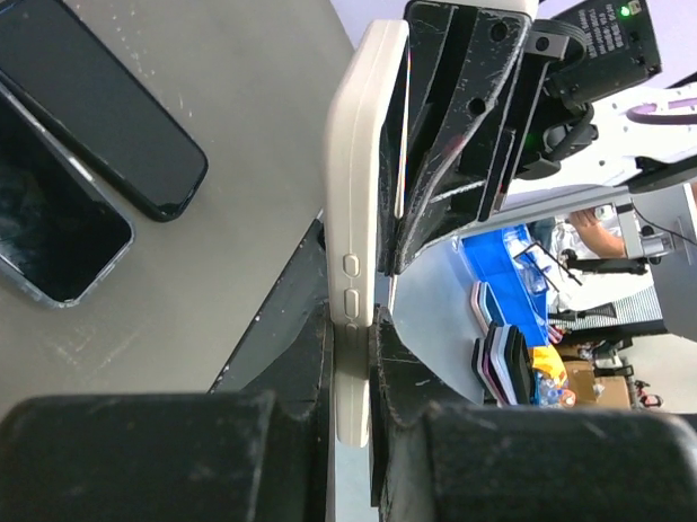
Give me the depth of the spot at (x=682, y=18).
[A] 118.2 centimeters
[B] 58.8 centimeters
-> B
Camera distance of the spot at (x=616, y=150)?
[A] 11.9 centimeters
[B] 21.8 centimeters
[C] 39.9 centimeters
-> C
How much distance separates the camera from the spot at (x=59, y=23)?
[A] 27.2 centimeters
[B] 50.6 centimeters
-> A
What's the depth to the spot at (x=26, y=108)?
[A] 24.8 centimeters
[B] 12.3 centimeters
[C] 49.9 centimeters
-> A
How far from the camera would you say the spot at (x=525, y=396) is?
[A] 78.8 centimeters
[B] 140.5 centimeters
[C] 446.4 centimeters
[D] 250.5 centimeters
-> A
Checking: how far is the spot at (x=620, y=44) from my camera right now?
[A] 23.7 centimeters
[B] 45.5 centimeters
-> A
